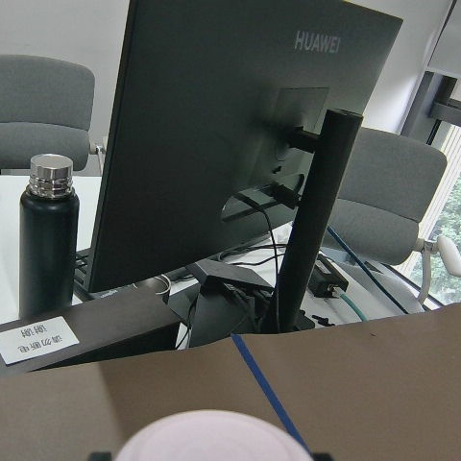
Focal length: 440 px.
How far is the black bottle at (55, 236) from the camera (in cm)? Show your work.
Physical size ≈ 6.6 cm
Edges: (20, 236), (76, 236)
Size in pixels = 76 − 20 = 56 px
Depth = focal length × physical size ÷ size in pixels = 440 × 6.6 ÷ 56 = 51.9 cm
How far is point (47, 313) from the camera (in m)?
0.523
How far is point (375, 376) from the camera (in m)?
0.463
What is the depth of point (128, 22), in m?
0.331
